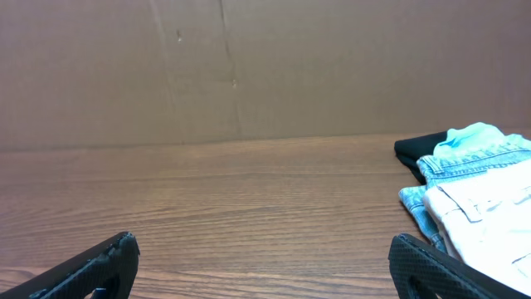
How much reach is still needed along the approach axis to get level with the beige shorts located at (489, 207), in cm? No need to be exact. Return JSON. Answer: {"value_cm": 18}
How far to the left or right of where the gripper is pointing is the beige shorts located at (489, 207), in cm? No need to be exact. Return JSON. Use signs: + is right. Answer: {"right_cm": 25}
